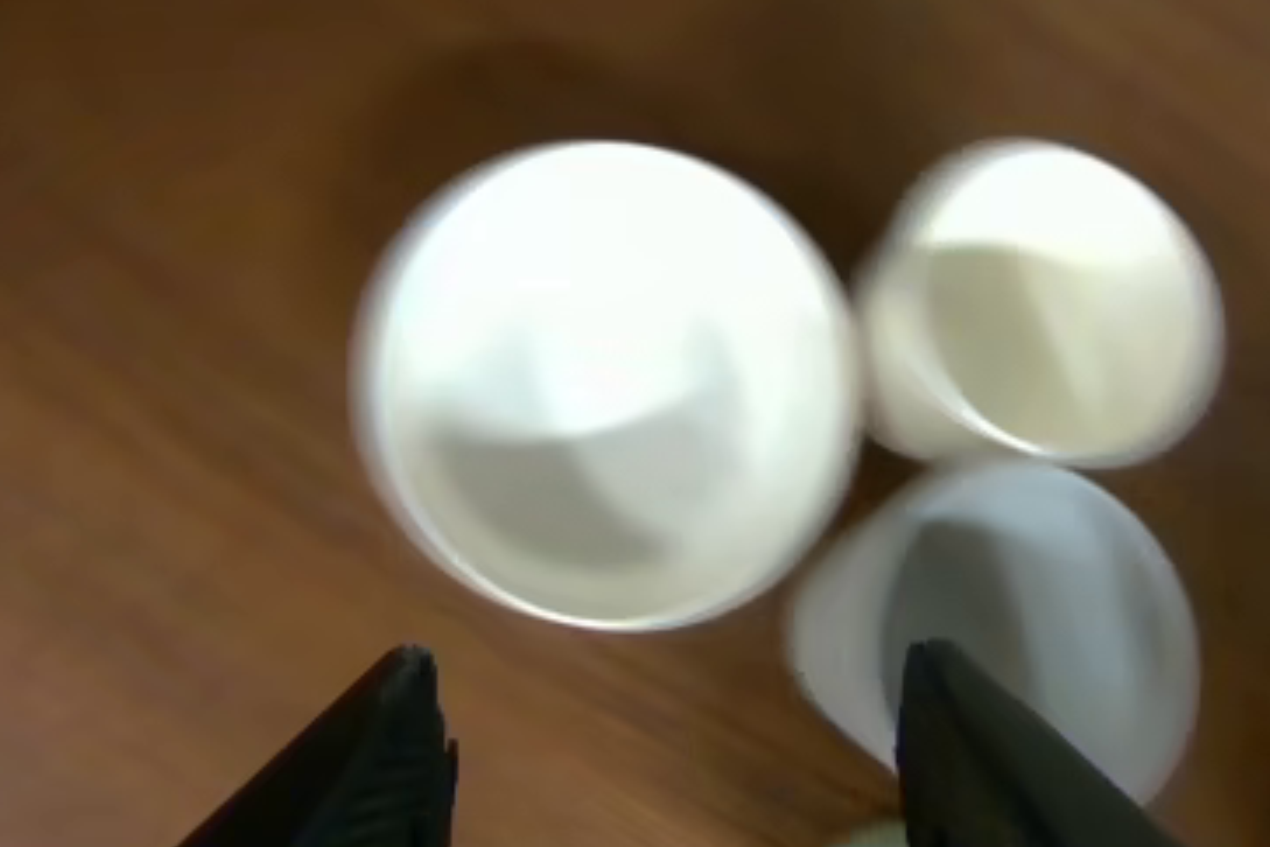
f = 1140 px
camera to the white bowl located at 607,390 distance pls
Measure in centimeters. Its depth is about 32.3 centimeters.
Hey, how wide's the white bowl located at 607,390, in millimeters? About 128 millimeters across.
